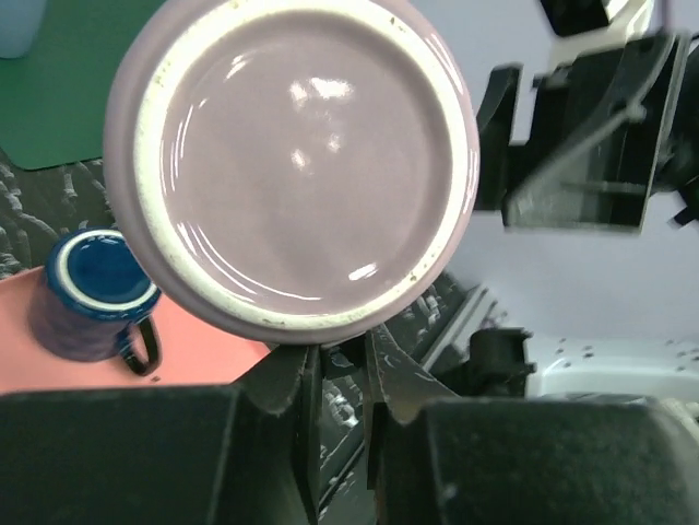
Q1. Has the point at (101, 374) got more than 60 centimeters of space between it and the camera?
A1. No

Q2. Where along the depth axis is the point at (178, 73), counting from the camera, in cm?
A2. 7.7 centimeters

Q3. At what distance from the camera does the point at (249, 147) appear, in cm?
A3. 8.5 centimeters

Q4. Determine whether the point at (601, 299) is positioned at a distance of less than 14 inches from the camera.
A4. No

